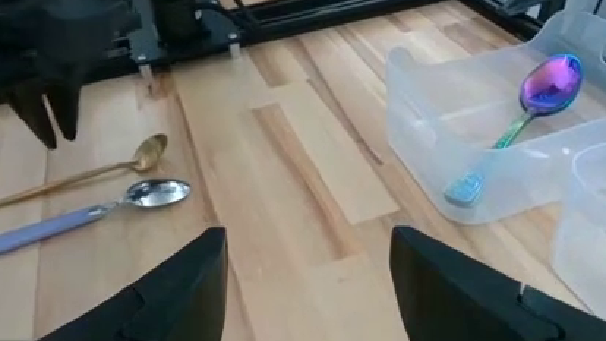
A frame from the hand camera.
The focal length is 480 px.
Would it be false to say the lavender handle at (32, 233) is to the left of the iridescent spoon at (549, 87) from the camera's view?
no
Is it true or false that the lavender handle at (32, 233) lies on the side of the teal handle at (461, 195) opposite the left?
false
With x counting up from the image's left edge, would assigning the iridescent spoon at (549, 87)'s x to the gold spoon at (150, 151) by mistake give an x that is too large or too small?
too large
If I drag the teal handle at (461, 195) straight away from the gold spoon at (150, 151), which way does it move in the image, left or right?
right
